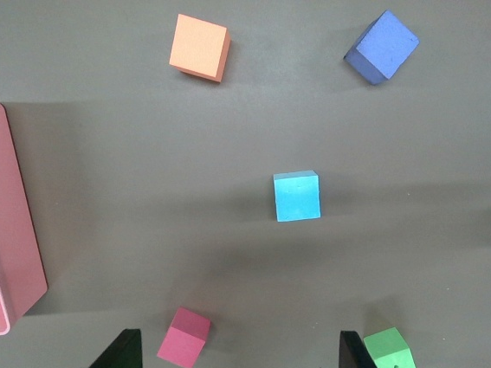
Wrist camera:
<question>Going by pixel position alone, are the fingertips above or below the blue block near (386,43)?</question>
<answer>The fingertips appear below the blue block near (386,43) in the photo.</answer>
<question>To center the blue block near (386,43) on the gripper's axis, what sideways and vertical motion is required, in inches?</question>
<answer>The gripper should go 6.4 inches to the right and 9.8 inches up.</answer>
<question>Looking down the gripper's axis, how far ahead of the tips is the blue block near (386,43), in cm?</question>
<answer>Estimated 27.5 centimeters.</answer>
